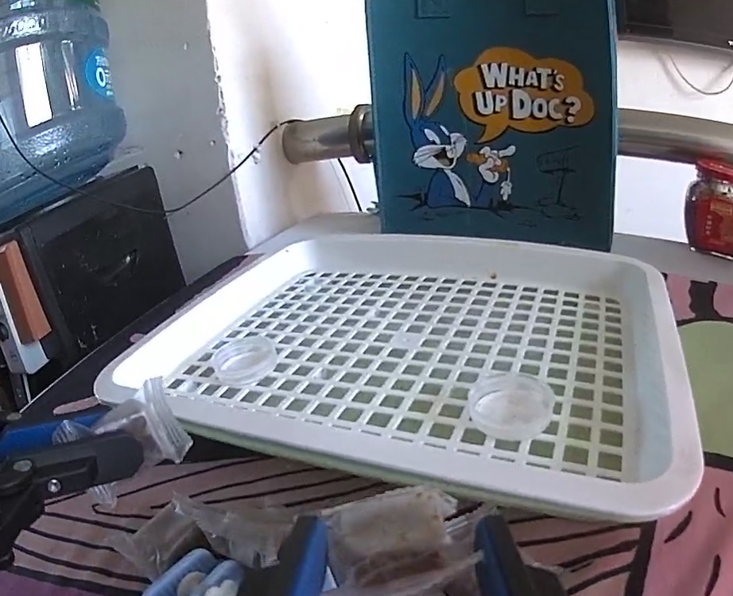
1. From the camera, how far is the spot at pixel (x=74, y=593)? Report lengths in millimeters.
160 mm.
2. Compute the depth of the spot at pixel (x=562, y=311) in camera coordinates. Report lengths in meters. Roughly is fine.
0.31 m.
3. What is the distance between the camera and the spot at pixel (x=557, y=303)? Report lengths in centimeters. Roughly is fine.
33 cm.
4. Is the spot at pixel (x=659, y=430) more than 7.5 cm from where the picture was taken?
Yep.
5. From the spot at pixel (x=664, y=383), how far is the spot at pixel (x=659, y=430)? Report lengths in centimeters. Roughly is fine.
3 cm.
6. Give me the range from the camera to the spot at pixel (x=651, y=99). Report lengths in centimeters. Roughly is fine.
128 cm.
